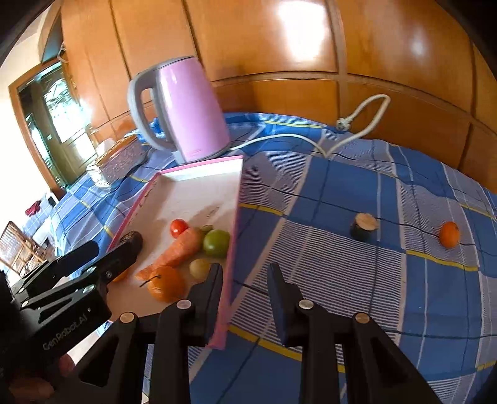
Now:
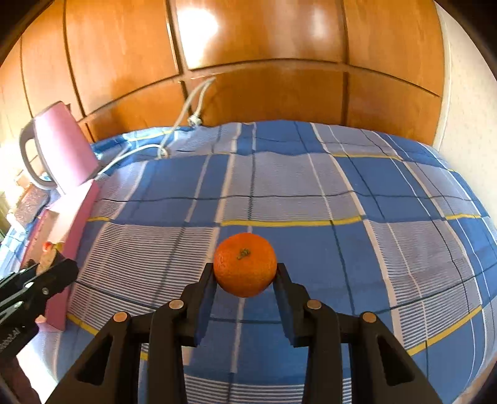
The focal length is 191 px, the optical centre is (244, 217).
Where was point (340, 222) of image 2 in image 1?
[468, 269]
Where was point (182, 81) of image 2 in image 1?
[336, 81]
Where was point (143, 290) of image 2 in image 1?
[353, 307]
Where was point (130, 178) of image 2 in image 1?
[290, 168]
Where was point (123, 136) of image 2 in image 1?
[258, 115]
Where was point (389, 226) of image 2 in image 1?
[487, 278]
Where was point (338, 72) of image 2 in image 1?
[466, 121]
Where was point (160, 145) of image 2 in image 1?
[309, 139]
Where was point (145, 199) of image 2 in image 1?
[323, 200]
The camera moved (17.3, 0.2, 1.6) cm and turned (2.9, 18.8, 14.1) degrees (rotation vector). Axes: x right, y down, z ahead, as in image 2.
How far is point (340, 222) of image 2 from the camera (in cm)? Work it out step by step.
Same point in image 1: (468, 269)
Lens distortion: too large to triangulate
Estimated depth ≈ 19.6 cm
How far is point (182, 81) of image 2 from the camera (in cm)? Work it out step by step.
Same point in image 1: (336, 81)
Lens distortion: too large to triangulate
Estimated depth ≈ 36.4 cm
